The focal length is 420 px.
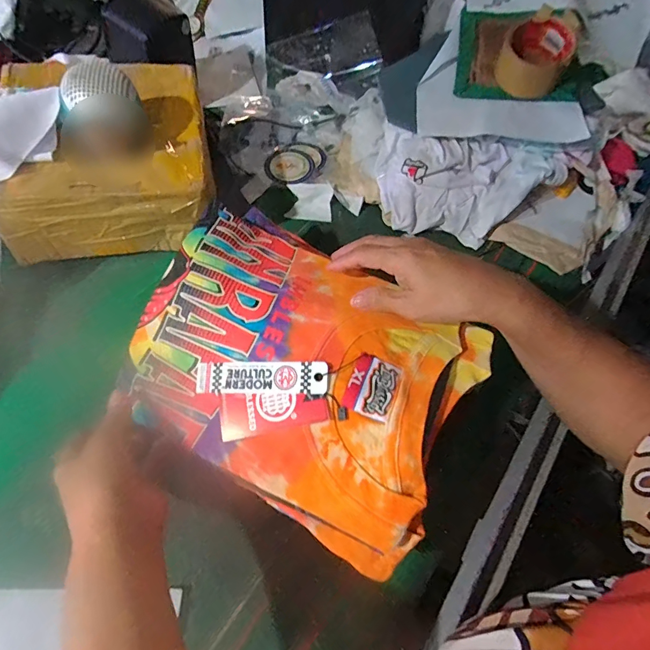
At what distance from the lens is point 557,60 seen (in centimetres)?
55.4

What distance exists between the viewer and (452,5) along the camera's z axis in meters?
0.628

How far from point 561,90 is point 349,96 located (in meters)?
0.312

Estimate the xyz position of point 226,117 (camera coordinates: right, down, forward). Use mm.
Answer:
(-154, -326, 654)

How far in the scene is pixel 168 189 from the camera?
435 millimetres

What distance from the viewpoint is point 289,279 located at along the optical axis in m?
0.384

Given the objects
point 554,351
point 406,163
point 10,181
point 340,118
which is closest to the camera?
point 554,351

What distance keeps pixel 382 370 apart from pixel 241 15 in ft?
2.591

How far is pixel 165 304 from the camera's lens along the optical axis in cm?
38.0

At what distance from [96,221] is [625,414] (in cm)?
52.3

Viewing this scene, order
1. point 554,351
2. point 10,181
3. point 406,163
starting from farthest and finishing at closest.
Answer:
point 406,163
point 10,181
point 554,351

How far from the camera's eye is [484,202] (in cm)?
55.4

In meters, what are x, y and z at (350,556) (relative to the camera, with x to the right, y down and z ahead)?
(0.019, 0.171, 0.307)

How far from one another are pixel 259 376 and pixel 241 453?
62mm

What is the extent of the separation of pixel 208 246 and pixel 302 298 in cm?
10.4

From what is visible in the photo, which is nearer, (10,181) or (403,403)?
(403,403)

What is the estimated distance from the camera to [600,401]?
1.068 feet

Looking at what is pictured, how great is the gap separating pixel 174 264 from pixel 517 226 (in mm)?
453

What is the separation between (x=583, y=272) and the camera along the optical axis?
22.96 inches

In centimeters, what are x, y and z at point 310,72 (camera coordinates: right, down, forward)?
(-2.5, -42.5, 70.1)

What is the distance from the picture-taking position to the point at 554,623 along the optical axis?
0.815 feet

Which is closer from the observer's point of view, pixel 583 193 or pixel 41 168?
pixel 41 168

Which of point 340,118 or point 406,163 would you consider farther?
point 340,118
